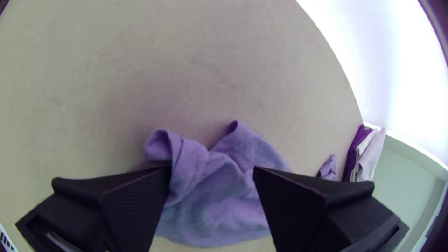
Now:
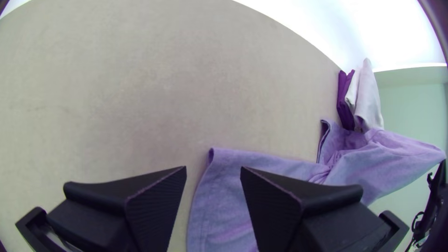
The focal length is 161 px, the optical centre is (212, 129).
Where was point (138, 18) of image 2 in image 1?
[307, 57]
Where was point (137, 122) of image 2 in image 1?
[287, 128]
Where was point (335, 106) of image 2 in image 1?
[348, 149]
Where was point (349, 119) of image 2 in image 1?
[352, 163]
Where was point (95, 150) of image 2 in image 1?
[263, 137]
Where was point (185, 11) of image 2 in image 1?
[323, 63]
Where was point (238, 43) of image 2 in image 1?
[331, 95]
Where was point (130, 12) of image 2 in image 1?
[305, 47]
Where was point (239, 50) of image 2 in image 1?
[330, 100]
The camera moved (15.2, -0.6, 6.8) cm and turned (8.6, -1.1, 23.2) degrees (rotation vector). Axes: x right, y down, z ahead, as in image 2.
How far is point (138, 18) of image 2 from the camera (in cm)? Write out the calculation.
Same point in image 1: (307, 57)
Lens distortion: too large to triangulate
Estimated depth: about 11.2 cm
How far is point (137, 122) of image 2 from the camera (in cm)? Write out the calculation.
Same point in image 1: (287, 128)
Lens distortion: too large to triangulate
Estimated depth: about 11.6 cm
